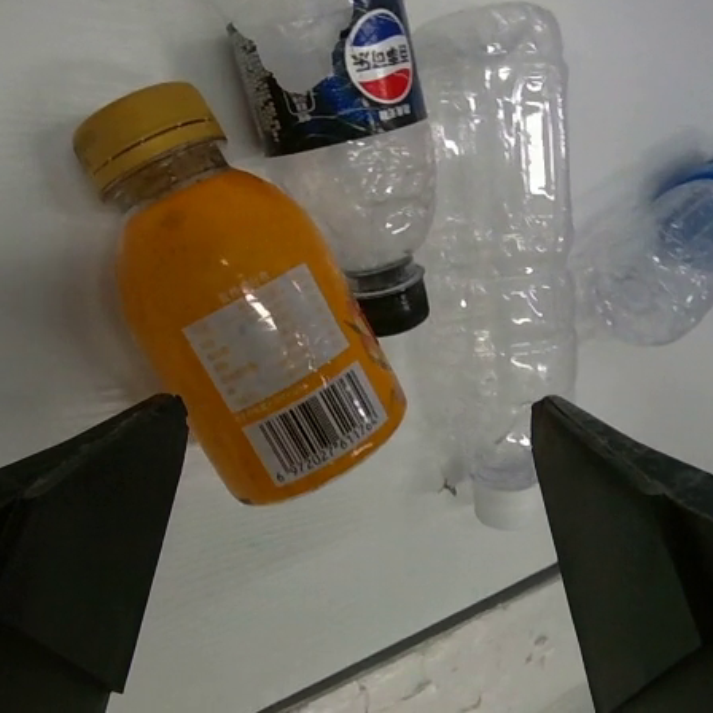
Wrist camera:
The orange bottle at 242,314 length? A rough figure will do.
approx. 12cm
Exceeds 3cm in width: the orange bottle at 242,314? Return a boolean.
true
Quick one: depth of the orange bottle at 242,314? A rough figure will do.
approx. 16cm
